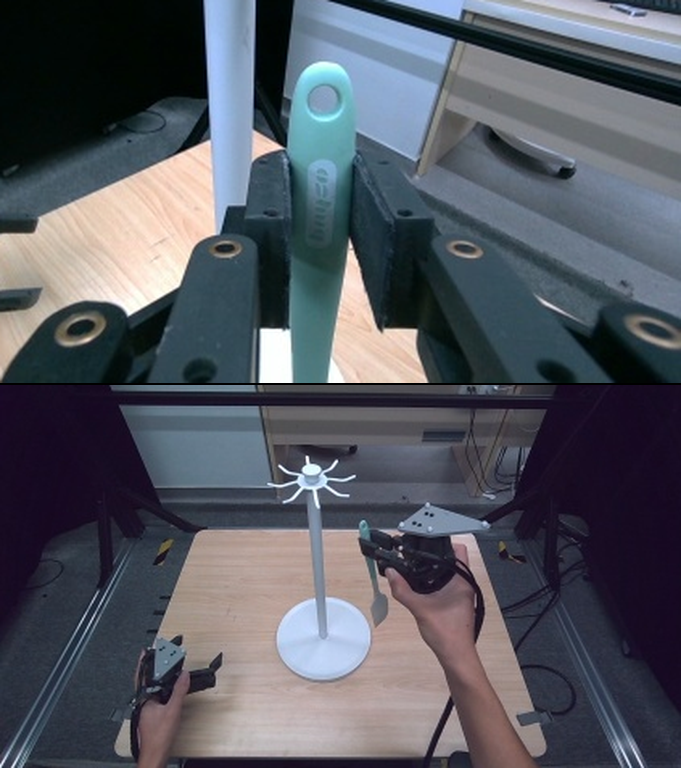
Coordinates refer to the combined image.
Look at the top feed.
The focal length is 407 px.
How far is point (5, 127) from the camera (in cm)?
132.6
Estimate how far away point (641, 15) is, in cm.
111.0
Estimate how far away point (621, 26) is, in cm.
105.3
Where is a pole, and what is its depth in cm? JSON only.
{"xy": [228, 76], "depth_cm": 15.7}
